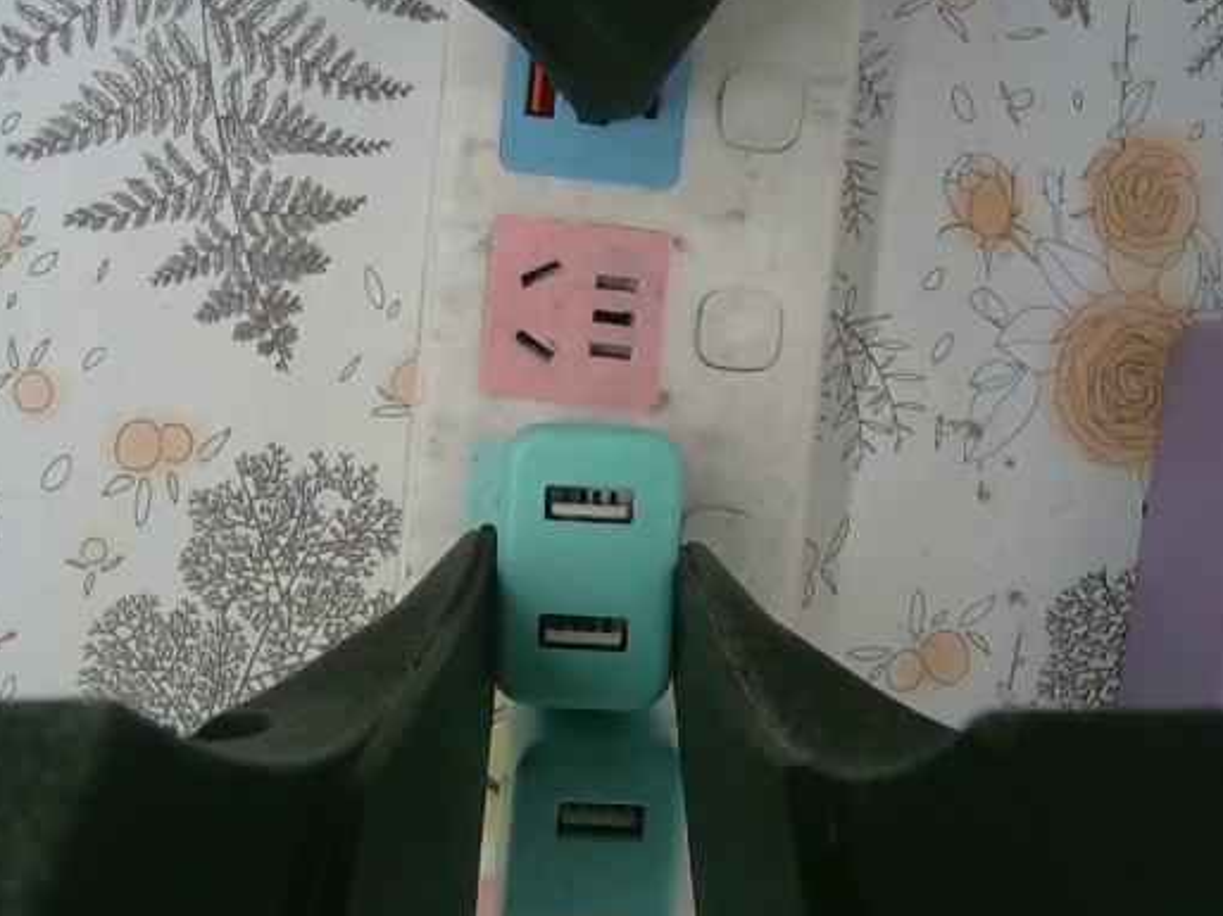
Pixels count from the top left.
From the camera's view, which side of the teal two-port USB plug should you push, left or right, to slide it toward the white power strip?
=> Left.
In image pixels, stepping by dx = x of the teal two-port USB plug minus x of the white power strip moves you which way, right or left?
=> Left.
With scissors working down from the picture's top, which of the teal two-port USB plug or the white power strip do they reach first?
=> The white power strip.
